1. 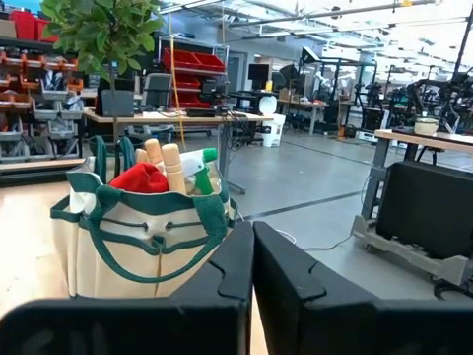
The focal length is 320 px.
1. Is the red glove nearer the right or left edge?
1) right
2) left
2
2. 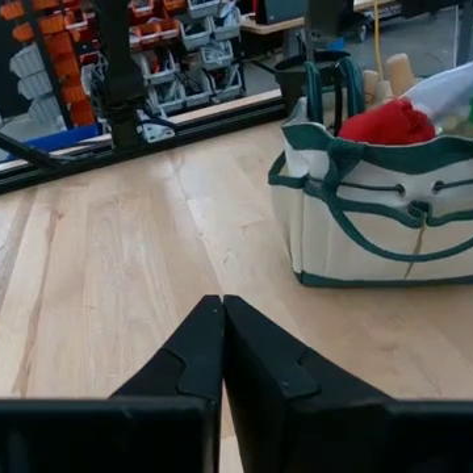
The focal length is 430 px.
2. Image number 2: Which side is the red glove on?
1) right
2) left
1
